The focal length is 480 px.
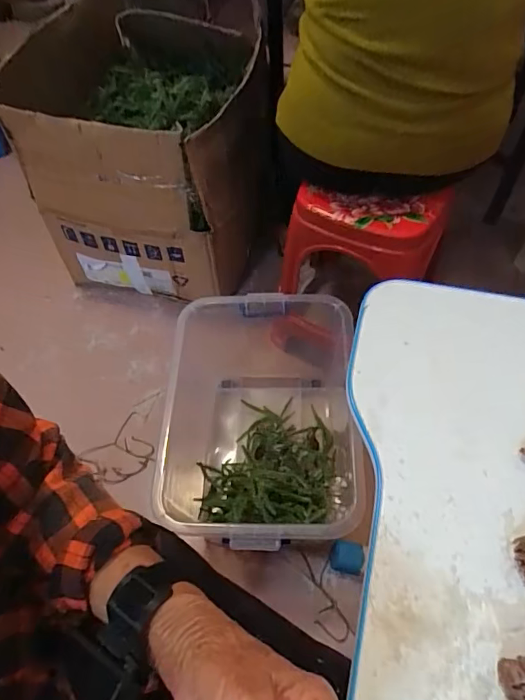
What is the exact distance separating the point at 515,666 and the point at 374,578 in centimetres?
9.8

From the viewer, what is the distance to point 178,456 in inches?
44.52

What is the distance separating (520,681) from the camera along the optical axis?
301mm

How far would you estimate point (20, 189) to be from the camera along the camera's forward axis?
172.7cm

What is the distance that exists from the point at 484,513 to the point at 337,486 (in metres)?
0.628

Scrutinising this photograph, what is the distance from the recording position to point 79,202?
3.537 ft

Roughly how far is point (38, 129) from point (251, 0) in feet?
2.442

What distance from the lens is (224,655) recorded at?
10.25 inches

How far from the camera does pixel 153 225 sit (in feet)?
3.576

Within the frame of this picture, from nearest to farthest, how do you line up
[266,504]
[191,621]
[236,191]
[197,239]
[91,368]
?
1. [191,621]
2. [266,504]
3. [236,191]
4. [197,239]
5. [91,368]

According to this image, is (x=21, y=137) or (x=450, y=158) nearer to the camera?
(x=450, y=158)

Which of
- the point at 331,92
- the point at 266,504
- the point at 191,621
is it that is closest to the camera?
the point at 191,621

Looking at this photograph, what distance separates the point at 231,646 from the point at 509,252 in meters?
1.441

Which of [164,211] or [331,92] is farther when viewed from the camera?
[164,211]

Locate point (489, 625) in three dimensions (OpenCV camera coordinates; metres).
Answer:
(0.159, 0.192, 0.336)

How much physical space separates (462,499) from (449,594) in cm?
7.3

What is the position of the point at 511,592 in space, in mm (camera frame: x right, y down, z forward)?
(178, 174, 346)

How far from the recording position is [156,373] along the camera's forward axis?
118.2cm

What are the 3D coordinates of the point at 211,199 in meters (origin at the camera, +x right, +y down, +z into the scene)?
(-0.108, -0.313, 1.008)

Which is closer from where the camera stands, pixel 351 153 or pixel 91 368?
pixel 351 153

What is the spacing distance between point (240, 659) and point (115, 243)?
41.19 inches

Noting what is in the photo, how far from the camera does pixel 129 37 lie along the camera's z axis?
55.27 inches

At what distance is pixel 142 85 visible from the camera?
1.318 meters
